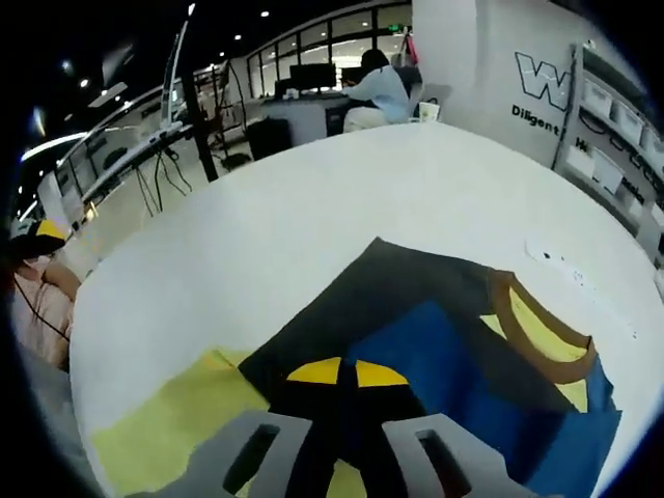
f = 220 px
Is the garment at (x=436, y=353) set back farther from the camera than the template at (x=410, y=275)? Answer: no
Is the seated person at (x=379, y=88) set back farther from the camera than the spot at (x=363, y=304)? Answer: yes
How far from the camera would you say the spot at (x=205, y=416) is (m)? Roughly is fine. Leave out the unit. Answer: 0.09
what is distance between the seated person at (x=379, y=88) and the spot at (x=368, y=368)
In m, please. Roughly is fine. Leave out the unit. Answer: 1.91
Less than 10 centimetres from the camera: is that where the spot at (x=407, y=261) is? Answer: no
